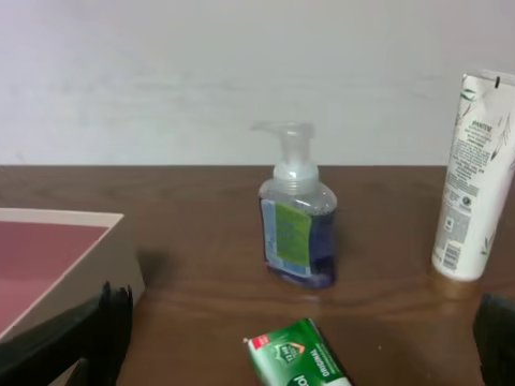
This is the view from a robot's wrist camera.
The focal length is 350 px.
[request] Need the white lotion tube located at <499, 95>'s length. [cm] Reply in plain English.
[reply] The estimate for the length of the white lotion tube located at <499, 95> is 18.3 cm.
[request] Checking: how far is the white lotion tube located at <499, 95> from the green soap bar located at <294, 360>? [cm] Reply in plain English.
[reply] A string stretched from the white lotion tube located at <499, 95> to the green soap bar located at <294, 360> would measure 24.4 cm.
